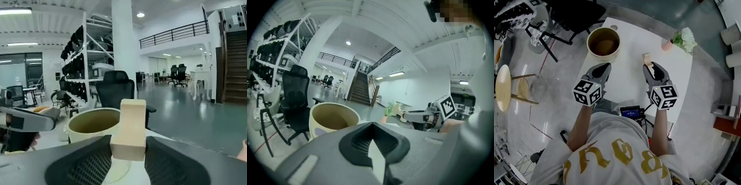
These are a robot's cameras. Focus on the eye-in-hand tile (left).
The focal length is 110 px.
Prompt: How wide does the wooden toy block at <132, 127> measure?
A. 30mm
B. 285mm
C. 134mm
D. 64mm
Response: A

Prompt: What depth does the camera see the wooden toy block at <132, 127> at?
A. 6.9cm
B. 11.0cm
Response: B

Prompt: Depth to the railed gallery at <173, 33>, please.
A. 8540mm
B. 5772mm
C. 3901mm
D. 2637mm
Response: B

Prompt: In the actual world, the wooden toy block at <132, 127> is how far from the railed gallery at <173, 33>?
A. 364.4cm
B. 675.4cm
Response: B

